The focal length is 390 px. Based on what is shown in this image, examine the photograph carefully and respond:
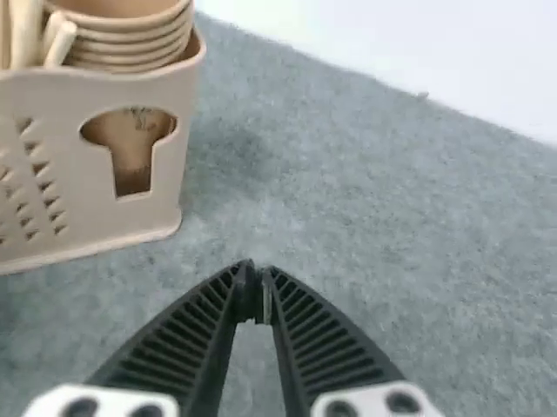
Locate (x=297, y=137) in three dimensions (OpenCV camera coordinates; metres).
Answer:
(0.023, -0.069, 0.402)

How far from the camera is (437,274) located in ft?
1.10

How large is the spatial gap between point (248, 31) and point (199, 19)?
0.201 feet

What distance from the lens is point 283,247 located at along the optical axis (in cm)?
31.7

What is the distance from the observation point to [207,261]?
29.6 cm

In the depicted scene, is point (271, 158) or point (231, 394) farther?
point (271, 158)

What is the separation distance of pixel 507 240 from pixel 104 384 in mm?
395

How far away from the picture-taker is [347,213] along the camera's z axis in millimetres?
354

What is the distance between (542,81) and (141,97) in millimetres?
454

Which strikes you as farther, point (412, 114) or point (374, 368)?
point (412, 114)

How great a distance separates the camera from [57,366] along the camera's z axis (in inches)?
9.42

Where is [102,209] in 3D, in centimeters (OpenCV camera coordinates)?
(-11.3, 0.3, 25.9)

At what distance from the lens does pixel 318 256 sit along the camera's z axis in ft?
1.05

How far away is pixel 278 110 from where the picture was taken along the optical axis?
0.42 m

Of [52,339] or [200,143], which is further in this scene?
[200,143]

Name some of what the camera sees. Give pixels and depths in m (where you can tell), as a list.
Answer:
- cups [122, 36]
- basket [51, 174]: 0.215 m

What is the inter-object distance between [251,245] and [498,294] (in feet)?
0.70

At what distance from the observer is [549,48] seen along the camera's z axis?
1.390ft
